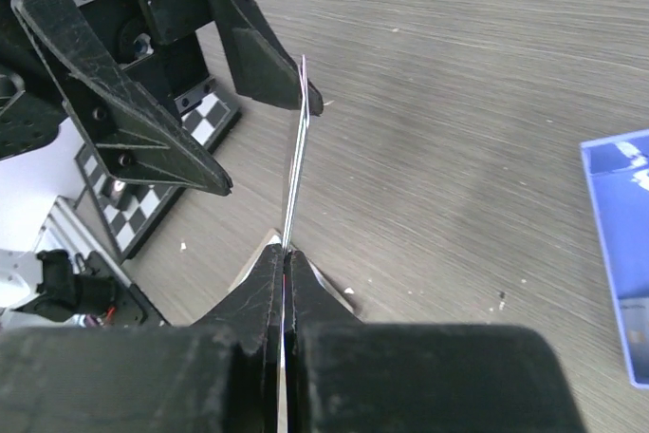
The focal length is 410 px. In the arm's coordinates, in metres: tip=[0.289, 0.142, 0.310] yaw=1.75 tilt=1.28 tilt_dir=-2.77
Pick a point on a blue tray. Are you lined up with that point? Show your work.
Blue tray: at (639, 162)
Going straight down, the gripper lands at: (459, 315)
Offset right in the image ≈ 0.156 m
Offset up in the image ≈ 0.109 m
Image right, in the arm's axes = (cos(yaw), sin(yaw)) = (cos(1.75), sin(1.75)) = (-0.178, 0.984)
Image up, in the arm's axes = (-sin(yaw), cos(yaw)) = (-0.984, -0.178)
Move = offset right · image right + offset up · image up = 0.156 · (-0.178, 0.984) + 0.109 · (-0.984, -0.178) = (-0.135, 0.134) m
New position = tip + move = (0.289, 0.142) + (-0.135, 0.134) = (0.154, 0.276) m
Length of the move = √((-0.135)² + 0.134²) = 0.190 m
Lined up (within 0.02 m)? 0.190 ≥ 0.02, so no
